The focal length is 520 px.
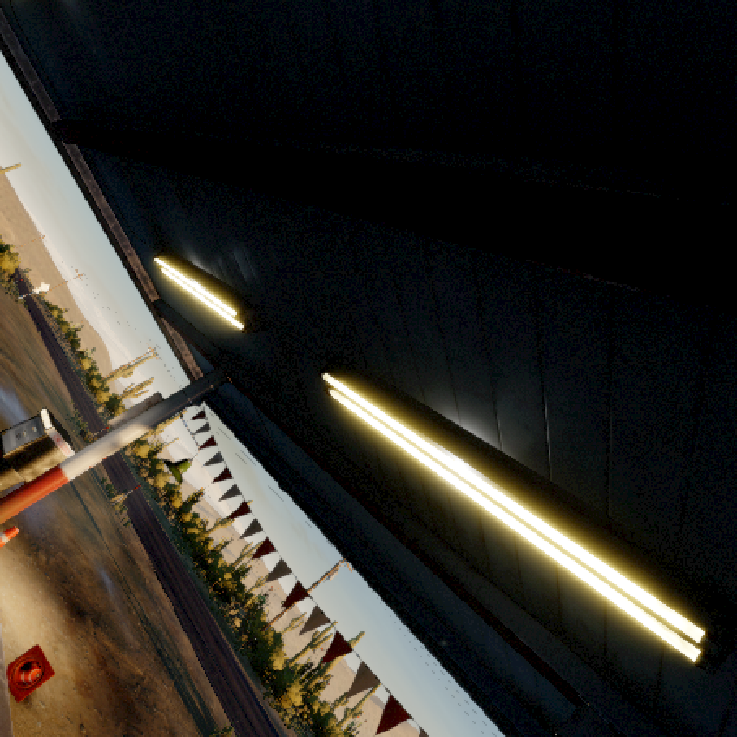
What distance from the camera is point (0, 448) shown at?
7275 mm

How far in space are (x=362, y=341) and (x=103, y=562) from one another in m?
12.6

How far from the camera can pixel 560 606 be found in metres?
3.63

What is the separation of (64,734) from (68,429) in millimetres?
18578

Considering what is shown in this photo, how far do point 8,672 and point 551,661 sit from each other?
20.0ft

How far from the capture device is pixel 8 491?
10254 mm

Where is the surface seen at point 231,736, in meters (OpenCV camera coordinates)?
(-3.51, 9.39, 13.86)

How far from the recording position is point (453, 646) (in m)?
6.43

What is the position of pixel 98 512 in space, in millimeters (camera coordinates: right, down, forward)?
(-8557, 4518, 16660)

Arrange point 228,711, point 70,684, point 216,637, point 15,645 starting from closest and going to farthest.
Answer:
point 15,645, point 70,684, point 228,711, point 216,637

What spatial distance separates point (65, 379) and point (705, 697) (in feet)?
131

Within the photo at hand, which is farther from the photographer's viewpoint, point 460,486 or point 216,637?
point 216,637

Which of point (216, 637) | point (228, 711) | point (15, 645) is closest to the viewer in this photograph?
point (15, 645)

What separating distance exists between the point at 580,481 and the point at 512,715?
444 cm

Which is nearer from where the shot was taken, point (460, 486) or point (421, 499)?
point (460, 486)

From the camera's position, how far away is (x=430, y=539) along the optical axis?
4.85 metres

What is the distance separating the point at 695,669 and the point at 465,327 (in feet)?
6.94

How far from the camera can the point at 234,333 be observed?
6994 millimetres

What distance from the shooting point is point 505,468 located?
3077 mm

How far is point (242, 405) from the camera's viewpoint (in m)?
9.72

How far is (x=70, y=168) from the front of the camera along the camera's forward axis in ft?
28.9

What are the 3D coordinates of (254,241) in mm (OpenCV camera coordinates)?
(-987, -1109, 4428)

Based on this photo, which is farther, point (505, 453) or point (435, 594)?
point (435, 594)
